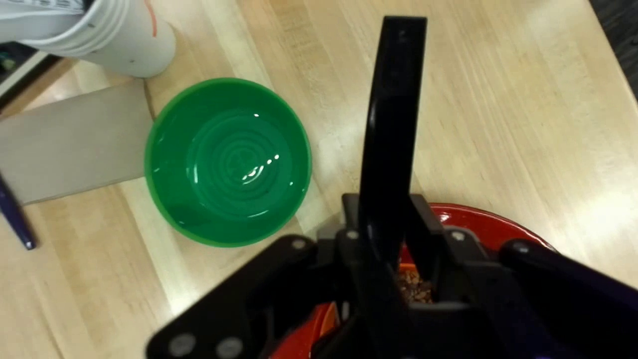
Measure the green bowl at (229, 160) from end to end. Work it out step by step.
Real span ≈ 12.0 cm
Edge pixels: (228, 78), (228, 246)
Span in the image = 246 - 78 = 168 px
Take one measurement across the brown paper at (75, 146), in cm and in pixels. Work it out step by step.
Real span ≈ 8.1 cm
Edge pixels: (64, 100), (87, 189)
Span in the image = √((87 - 64)² + (189 - 100)²) = 92 px
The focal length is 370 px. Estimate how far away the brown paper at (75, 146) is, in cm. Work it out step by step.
Depth = focal length × real span / span in the image = 370 × 8.1 / 92 = 32.6 cm
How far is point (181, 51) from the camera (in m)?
0.317
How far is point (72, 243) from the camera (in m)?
0.322
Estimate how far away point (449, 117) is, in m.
0.301
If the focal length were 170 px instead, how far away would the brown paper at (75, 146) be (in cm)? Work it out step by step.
Depth = focal length × real span / span in the image = 170 × 8.1 / 92 = 15.0 cm
